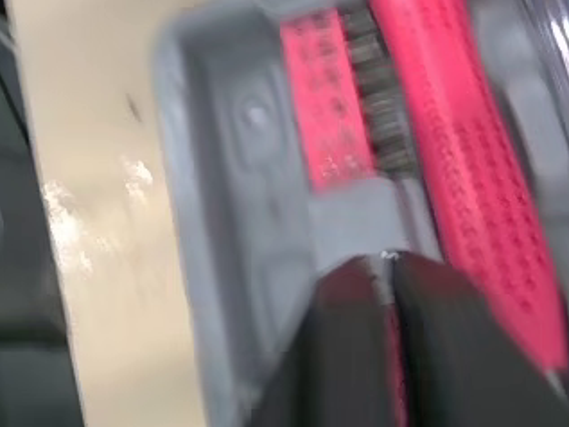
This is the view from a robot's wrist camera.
Distance of point 94,273 relative to point 392,395, in millimeters? Reply in plain English. The distance from point 392,395 to point 94,273 is 152 millimeters.
Distance of point 370,61 relative to point 560,275, in millimeters? Reply in plain English. The distance from point 560,275 to point 370,61 is 69 millimeters.
Distance of point 69,264 relative to point 392,408, in millimeters? Reply in plain English. The distance from point 392,408 to point 69,264 is 160 millimeters.
am i right that point 94,273 is further from camera than point 517,74 Yes.
What distance is point 370,61 from the camera at, in millimeters? Reply in plain English. Point 370,61 appears at a camera distance of 177 millimeters.
Does point 392,395 appear deeper in the image than point 560,275? No.
